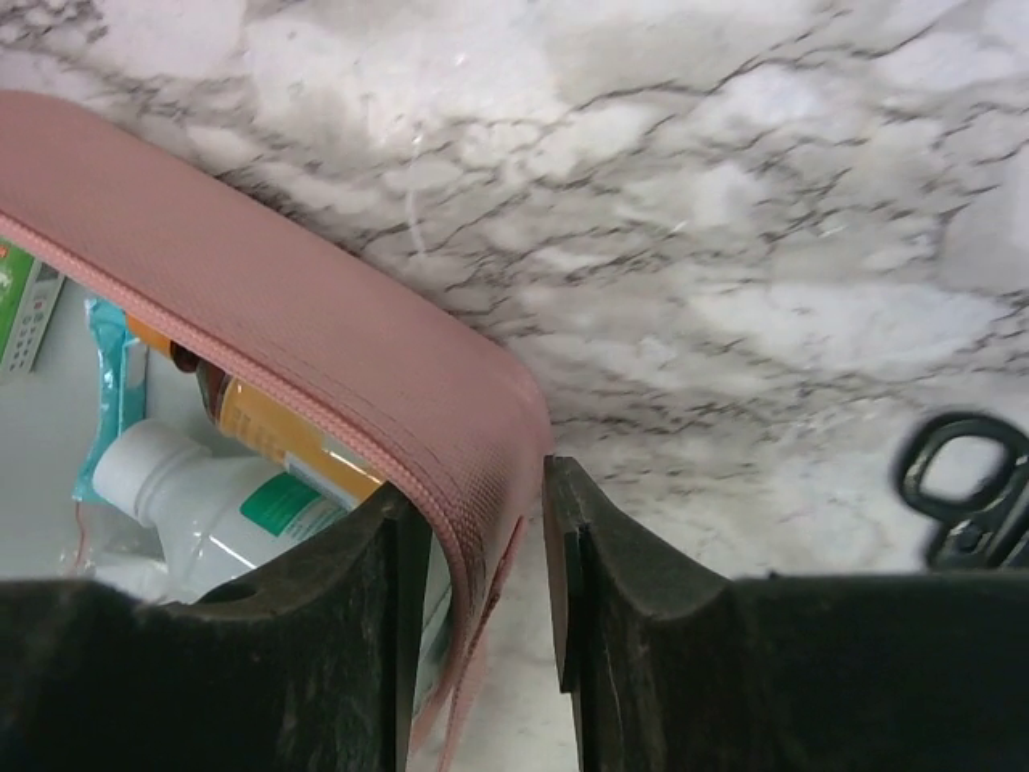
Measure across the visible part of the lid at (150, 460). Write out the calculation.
True span ≈ 2.8 cm
Endpoints: (112, 506), (175, 431)
Span in pixels = √((175 − 112)² + (506 − 431)²) = 98 px
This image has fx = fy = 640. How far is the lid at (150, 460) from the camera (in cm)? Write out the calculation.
Depth = focal length × true span / span in pixels = 640 × 2.8 / 98 = 18.3 cm
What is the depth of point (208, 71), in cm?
18.8
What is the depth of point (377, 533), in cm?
9.5
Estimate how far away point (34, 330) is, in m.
0.22
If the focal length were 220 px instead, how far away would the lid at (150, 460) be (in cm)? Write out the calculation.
Depth = focal length × true span / span in pixels = 220 × 2.8 / 98 = 6.3 cm
